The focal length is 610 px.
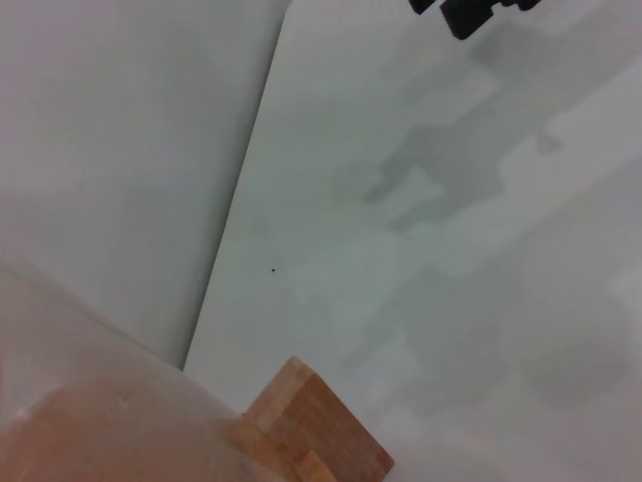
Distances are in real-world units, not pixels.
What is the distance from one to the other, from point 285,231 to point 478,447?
0.21m

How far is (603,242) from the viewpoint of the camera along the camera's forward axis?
1.219 feet

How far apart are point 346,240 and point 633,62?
9.33 inches

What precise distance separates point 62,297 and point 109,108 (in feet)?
0.42

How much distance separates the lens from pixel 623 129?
408mm

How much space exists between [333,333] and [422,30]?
0.29 metres

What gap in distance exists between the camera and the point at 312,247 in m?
0.45

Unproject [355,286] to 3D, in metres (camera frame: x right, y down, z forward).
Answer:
(0.028, 0.029, 0.417)

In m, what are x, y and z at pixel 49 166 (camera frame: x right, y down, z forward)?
(-0.154, -0.045, 0.358)

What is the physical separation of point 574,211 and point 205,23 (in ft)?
1.07

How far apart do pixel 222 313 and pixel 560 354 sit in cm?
22.9

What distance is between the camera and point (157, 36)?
455 mm

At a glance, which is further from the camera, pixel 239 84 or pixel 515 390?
pixel 239 84

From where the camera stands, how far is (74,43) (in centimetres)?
38.4

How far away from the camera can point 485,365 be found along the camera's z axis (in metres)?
0.36

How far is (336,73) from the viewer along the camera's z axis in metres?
0.54

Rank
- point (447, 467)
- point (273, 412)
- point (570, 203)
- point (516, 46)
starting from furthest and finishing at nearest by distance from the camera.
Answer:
point (516, 46)
point (570, 203)
point (447, 467)
point (273, 412)

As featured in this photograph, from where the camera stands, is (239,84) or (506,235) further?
(239,84)

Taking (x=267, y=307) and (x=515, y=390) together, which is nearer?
(x=515, y=390)

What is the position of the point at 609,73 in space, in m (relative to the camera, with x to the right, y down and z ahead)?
(0.208, -0.120, 0.436)

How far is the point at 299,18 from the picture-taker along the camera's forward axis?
1.992ft

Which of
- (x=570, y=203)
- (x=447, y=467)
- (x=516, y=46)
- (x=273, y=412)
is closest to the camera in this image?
(x=273, y=412)

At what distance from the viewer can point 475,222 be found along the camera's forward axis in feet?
1.35
